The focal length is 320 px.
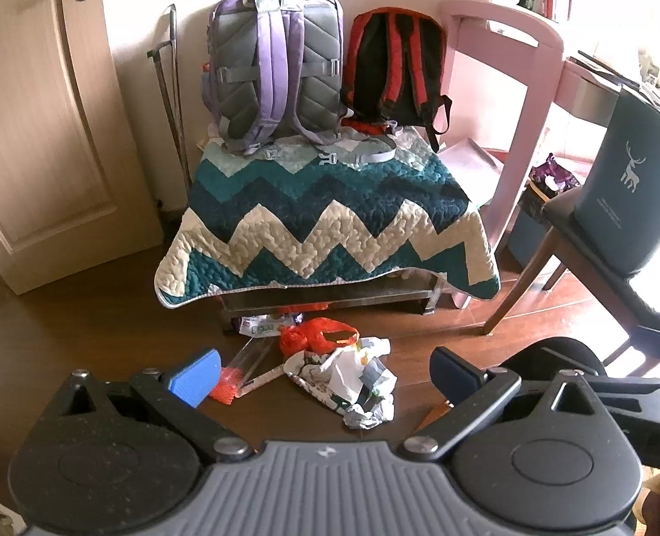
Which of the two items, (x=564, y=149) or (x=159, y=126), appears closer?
(x=159, y=126)

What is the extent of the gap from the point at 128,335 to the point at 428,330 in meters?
0.885

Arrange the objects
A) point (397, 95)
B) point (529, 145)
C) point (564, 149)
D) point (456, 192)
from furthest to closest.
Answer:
point (564, 149) > point (397, 95) > point (456, 192) > point (529, 145)

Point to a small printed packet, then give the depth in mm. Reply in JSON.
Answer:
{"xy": [264, 324], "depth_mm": 857}

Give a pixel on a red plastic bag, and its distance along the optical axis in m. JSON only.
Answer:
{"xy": [318, 335], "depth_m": 0.809}

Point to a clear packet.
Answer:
[247,366]

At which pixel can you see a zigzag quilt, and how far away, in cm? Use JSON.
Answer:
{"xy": [324, 226], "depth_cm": 60.5}

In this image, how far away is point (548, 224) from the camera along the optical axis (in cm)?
86.2

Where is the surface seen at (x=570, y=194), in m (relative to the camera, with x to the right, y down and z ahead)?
(0.551, -0.172, 0.582)

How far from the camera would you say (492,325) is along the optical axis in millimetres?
830

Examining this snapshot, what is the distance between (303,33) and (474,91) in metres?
0.651

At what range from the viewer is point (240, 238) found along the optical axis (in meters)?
0.595

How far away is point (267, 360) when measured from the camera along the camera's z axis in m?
0.807

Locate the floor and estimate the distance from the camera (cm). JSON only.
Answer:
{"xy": [82, 330], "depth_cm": 82.5}

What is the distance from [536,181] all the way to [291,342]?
3.005 ft

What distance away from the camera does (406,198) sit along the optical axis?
639 millimetres

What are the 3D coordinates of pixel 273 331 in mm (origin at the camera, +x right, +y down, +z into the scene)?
(-151, 171, 852)

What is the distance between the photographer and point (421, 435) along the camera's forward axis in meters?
0.063

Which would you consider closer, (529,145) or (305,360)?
(529,145)

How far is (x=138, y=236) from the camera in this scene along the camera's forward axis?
1.021 meters

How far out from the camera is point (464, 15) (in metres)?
0.602

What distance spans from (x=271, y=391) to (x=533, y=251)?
957 millimetres

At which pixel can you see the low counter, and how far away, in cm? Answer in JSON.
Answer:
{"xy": [329, 294], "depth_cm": 81.3}
